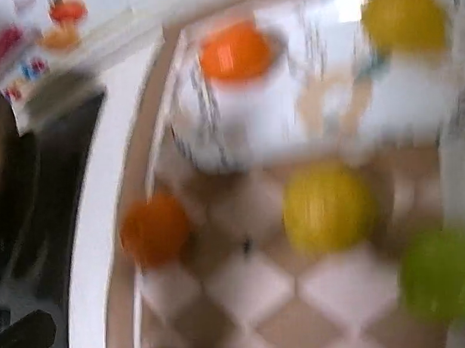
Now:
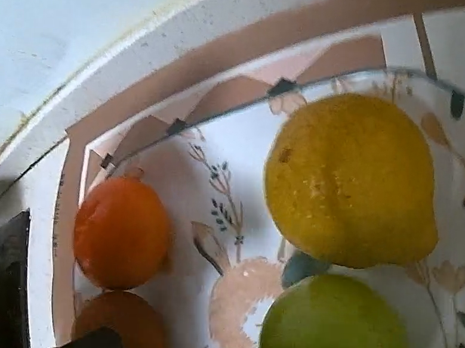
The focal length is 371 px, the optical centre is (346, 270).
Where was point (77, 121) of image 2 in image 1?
[174, 18]
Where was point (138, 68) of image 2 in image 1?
out of view
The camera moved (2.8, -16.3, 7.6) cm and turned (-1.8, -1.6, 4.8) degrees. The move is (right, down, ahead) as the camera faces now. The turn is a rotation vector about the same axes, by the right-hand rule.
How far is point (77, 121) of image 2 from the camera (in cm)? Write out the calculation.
Match in image 1: (174, 18)
Lens distortion: too large to triangulate
Depth by eye ≈ 26.3 cm
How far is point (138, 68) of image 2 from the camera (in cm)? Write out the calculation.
Match in image 1: out of view, so can't triangulate
Depth by eye ≈ 22.0 cm
